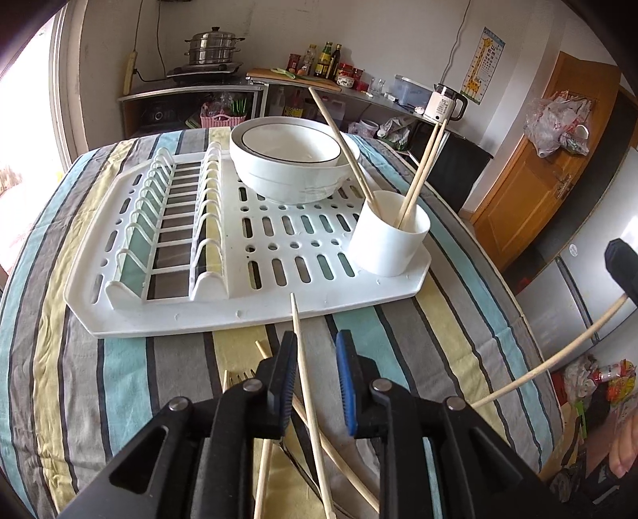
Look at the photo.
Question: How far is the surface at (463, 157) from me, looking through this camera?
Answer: 56.8 inches

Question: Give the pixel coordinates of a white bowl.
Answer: (291, 168)

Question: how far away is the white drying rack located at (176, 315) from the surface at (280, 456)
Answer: 5.1 inches

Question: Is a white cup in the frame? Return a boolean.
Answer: true

